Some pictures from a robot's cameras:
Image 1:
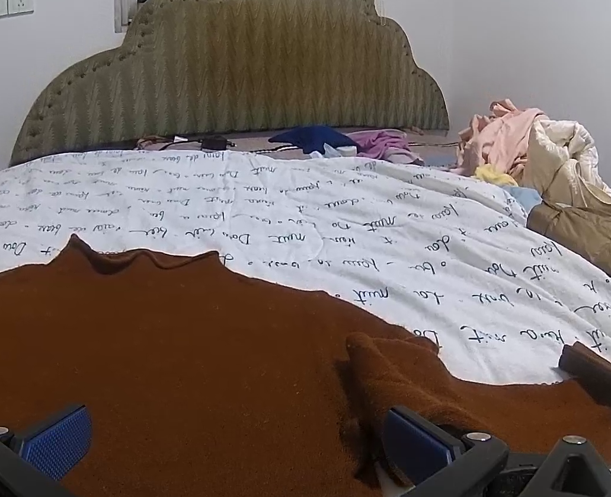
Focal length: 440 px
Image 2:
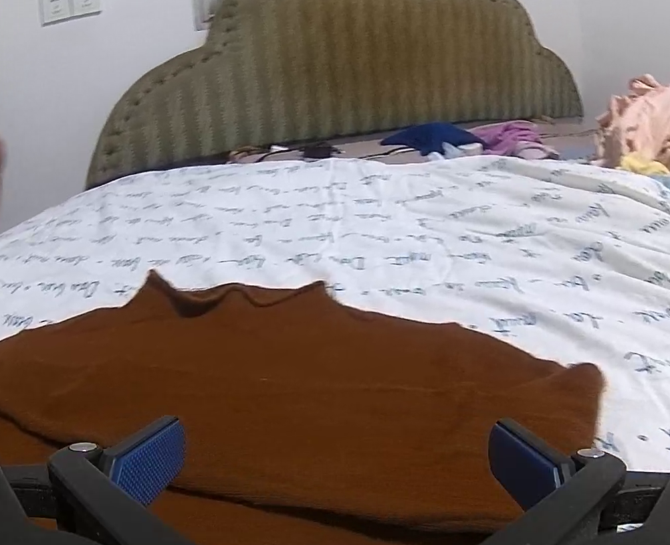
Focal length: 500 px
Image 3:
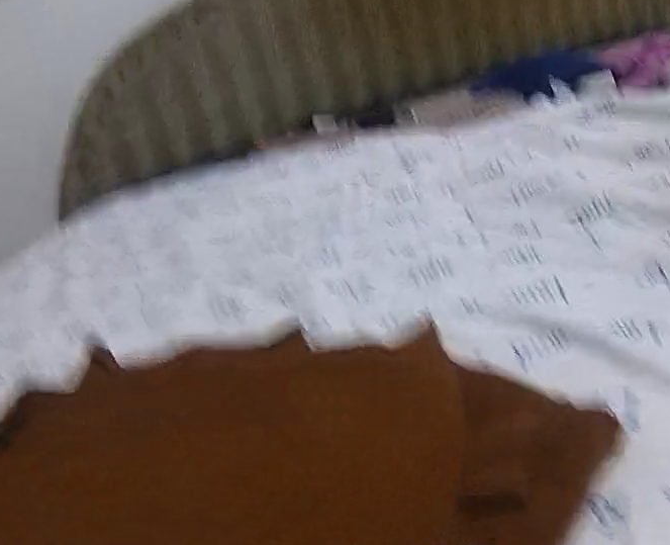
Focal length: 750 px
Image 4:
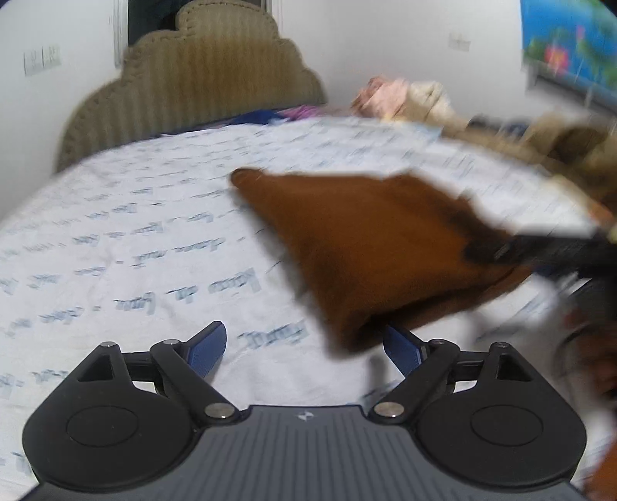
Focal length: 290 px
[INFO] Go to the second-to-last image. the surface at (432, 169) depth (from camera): 29.4in
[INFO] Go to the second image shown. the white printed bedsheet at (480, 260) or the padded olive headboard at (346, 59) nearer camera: The white printed bedsheet
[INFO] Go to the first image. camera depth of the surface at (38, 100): 44.7in
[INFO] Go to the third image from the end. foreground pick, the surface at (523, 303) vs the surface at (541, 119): The surface at (523, 303)
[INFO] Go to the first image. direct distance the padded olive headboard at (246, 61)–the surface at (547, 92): 59.8in
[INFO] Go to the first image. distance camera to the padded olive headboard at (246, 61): 60.6in
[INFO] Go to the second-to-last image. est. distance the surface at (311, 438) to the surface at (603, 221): 11.1in
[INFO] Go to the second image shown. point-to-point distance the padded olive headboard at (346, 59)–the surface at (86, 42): 31.9in
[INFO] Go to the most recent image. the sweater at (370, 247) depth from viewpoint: 7.8in
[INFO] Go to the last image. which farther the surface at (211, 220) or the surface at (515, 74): The surface at (515, 74)
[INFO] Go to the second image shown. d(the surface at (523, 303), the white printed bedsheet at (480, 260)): 3.9in
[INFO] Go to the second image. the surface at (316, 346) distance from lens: 13.6in
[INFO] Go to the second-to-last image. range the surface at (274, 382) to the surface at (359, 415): 3.2in
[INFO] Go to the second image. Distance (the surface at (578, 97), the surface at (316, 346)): 92.8in
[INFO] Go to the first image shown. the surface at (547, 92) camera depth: 76.2in
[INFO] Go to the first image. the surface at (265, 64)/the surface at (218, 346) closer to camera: The surface at (218, 346)
